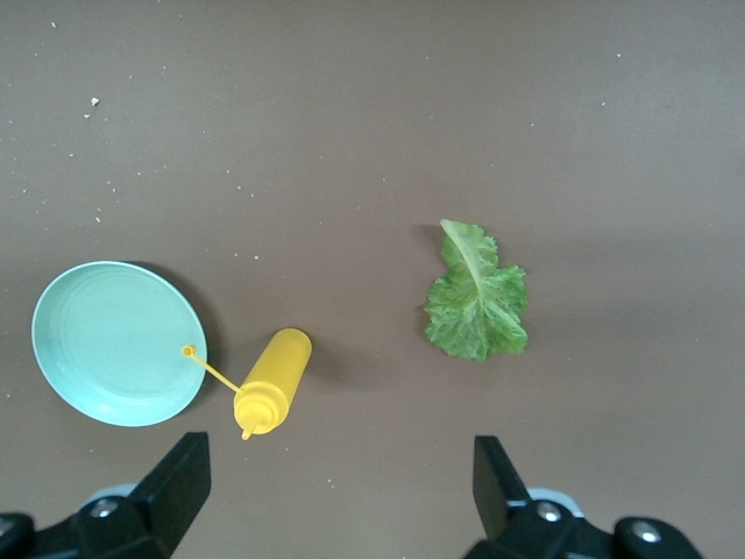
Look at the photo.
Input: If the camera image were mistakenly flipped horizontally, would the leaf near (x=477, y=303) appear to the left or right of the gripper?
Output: Left
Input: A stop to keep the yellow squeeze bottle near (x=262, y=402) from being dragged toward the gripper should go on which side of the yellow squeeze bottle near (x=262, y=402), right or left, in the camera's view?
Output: Right
